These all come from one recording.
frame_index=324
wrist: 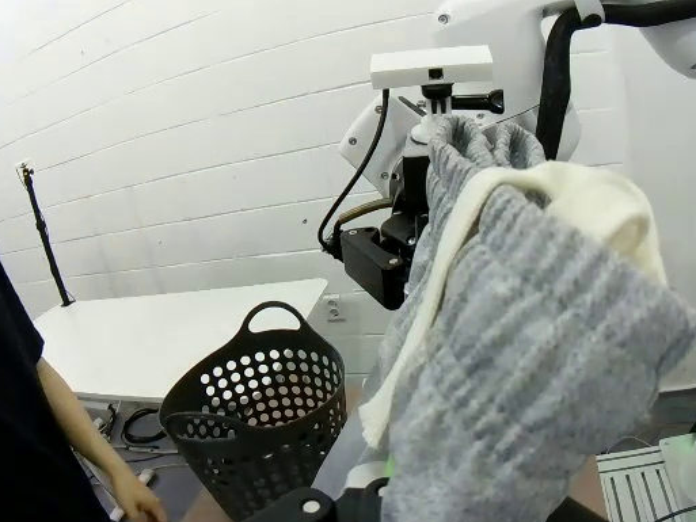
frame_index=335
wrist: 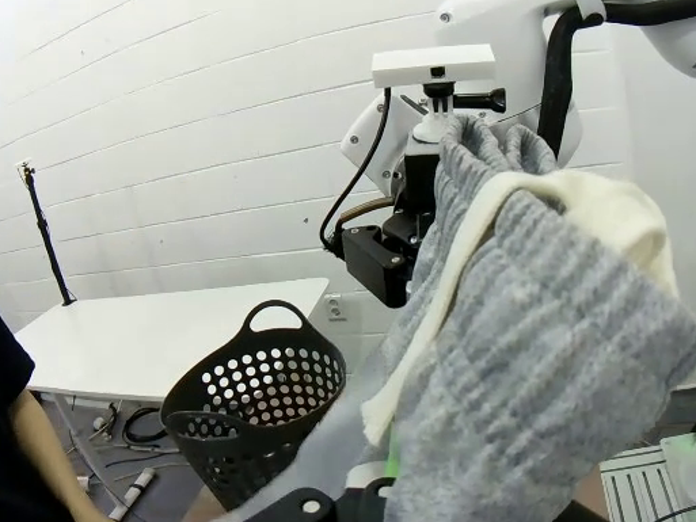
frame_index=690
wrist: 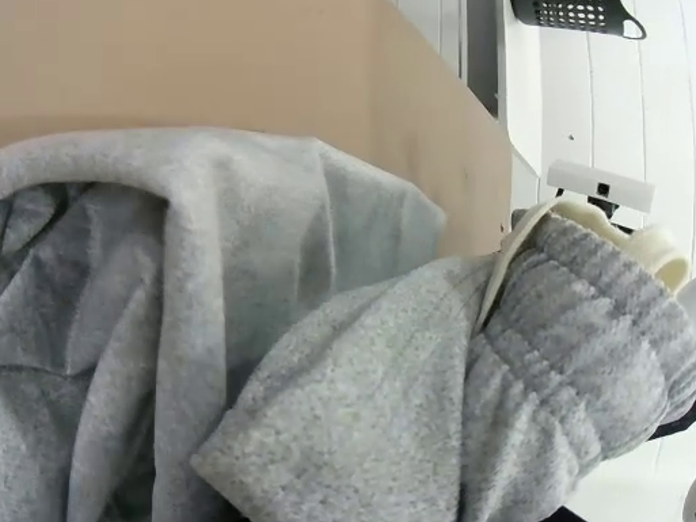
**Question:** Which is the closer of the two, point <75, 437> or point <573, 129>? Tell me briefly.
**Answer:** Looks like point <75, 437>.

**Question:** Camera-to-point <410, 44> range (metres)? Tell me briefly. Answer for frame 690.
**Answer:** Roughly 0.33 m from the viewpoint.

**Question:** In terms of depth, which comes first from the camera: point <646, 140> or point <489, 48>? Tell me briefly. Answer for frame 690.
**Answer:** Point <489, 48> is nearer.

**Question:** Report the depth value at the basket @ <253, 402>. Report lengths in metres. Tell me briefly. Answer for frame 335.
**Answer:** 0.70 m.

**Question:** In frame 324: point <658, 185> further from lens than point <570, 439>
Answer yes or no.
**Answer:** yes

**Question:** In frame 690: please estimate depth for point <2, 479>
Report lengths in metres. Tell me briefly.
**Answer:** Approximately 0.10 m.

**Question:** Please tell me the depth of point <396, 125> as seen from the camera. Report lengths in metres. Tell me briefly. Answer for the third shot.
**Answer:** 0.32 m.

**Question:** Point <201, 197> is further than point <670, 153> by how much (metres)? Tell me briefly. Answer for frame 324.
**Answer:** Just about 0.44 m.

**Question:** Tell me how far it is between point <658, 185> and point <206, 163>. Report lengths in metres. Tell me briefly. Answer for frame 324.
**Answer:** 1.67 m

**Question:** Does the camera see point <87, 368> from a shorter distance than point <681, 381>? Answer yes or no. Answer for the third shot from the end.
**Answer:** yes

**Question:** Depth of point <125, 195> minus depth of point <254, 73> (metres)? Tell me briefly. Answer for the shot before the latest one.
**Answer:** Roughly 0.27 m.

